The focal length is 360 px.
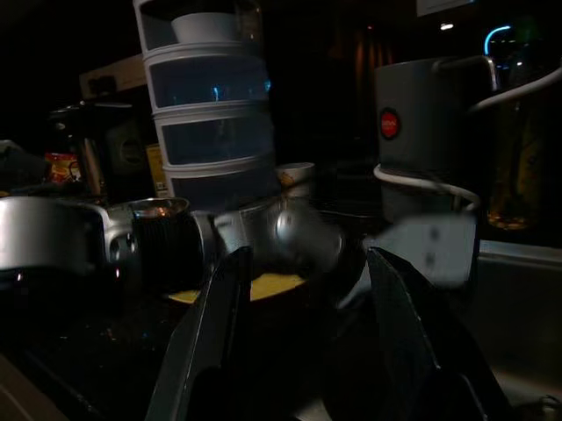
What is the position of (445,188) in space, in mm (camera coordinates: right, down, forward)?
(228, -22, 486)

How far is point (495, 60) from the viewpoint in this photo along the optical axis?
0.36 m

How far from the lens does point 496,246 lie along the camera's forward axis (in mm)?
478

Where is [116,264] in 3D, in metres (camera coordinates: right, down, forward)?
(-0.092, 0.034, 0.200)

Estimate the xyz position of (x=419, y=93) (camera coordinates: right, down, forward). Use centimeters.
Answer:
(18.8, -14.9, 47.7)

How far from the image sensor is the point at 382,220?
0.59m

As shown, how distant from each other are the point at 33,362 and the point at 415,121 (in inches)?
20.52

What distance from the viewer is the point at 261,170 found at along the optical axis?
2.272 feet

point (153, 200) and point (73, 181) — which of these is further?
point (73, 181)

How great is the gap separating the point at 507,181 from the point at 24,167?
1.26 meters

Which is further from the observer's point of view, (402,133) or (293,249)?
(402,133)

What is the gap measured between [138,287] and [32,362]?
227 millimetres

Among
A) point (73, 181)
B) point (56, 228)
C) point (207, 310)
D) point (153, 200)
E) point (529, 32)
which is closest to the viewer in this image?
point (207, 310)

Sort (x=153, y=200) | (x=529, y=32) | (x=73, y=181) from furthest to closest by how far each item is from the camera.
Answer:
(x=73, y=181)
(x=153, y=200)
(x=529, y=32)

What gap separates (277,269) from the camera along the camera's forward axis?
25.5 cm

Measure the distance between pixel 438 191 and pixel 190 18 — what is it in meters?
0.51

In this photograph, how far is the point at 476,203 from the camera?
505 mm

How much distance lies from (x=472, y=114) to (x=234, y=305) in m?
0.53

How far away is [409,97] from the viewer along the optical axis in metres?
0.48

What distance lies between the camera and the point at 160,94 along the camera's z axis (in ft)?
2.17

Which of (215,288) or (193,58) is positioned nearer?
(215,288)

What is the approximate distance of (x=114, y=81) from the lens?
3.508 ft
